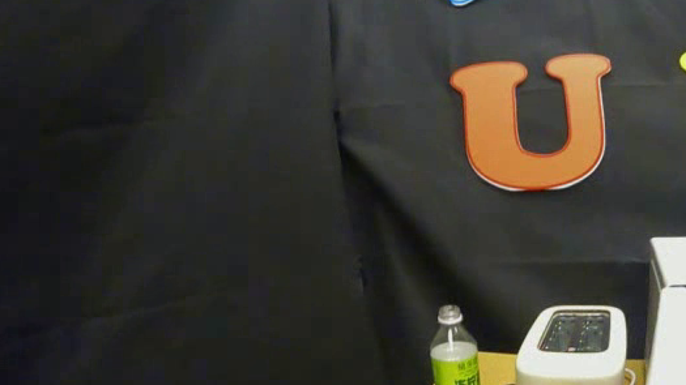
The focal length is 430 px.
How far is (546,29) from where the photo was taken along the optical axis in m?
0.68

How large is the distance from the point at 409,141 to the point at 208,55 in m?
0.43

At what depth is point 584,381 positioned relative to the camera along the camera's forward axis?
308mm

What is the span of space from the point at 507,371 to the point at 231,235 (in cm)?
54.0

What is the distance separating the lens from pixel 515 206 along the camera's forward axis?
0.71m

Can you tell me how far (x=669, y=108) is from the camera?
1.833 ft

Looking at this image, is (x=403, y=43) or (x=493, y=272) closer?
(x=493, y=272)

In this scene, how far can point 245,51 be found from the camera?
2.461 ft

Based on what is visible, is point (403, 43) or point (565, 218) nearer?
point (565, 218)

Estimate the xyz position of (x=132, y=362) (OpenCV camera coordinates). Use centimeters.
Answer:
(-38.9, 29.5, 60.3)

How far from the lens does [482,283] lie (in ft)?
2.38

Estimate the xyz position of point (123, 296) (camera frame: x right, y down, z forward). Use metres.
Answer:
(-0.382, 0.170, 0.614)

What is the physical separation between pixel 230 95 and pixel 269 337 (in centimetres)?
49.8

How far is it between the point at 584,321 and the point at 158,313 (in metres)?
0.66

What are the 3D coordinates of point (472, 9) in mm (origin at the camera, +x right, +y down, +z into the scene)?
(229, -436, 760)

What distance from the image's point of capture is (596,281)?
61.9cm

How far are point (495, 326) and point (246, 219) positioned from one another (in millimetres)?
520

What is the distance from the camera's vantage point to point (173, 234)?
0.67 m

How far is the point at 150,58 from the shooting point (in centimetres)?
65.4

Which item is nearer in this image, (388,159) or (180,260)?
(180,260)

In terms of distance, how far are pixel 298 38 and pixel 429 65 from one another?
276mm
